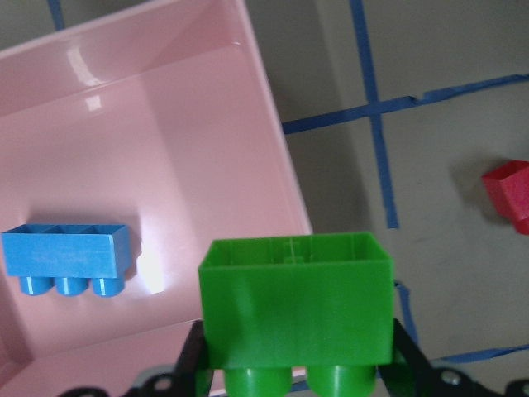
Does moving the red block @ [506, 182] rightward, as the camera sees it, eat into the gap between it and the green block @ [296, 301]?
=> no
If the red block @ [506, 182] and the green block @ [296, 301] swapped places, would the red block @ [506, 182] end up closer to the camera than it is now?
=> yes
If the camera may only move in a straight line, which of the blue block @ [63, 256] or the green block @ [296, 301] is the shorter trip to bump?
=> the green block
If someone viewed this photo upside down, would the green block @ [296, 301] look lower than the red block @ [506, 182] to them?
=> no
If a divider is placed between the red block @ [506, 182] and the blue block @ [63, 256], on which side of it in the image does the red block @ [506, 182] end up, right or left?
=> right
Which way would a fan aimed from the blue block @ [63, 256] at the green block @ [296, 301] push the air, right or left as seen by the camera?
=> right
